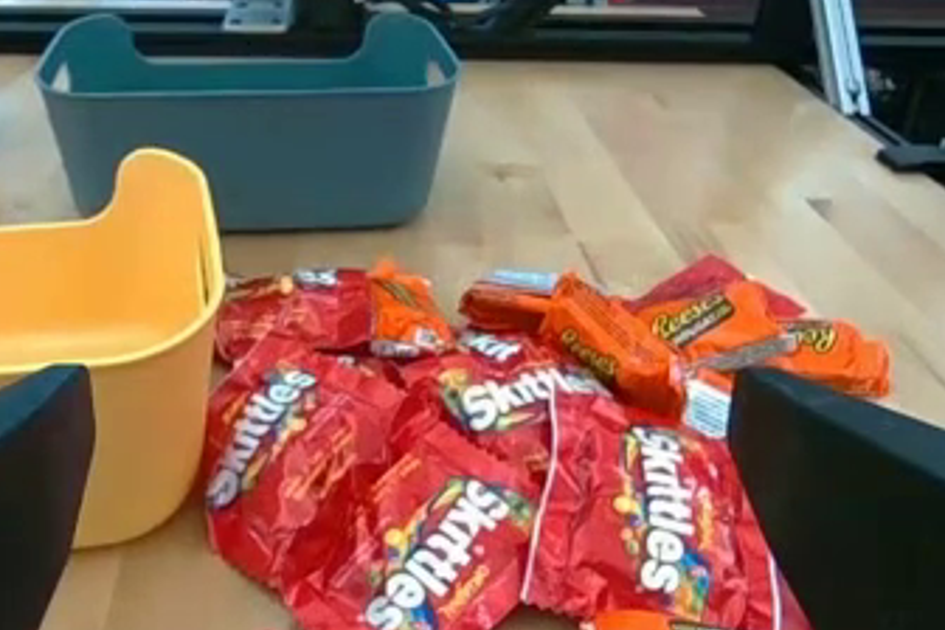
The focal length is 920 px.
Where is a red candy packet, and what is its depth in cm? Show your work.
Location: (409, 594)
Edge pixels: (355, 514), (498, 618)
Apparent span = √((498 − 355)² + (618 − 514)²) = 177 px
Physical span ≈ 5.0 cm
Distance from the camera = focal length × physical span ÷ apparent span = 920 × 5.0 ÷ 177 = 26.0 cm
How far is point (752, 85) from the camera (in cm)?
68.7
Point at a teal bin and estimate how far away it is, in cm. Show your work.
Location: (310, 136)
Edge pixels: (52, 122), (445, 122)
Apparent span = 445 − 52 = 393 px
Physical span ≈ 18.3 cm
Distance from the camera = focal length × physical span ÷ apparent span = 920 × 18.3 ÷ 393 = 42.8 cm
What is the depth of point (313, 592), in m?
0.259
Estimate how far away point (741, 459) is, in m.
0.106
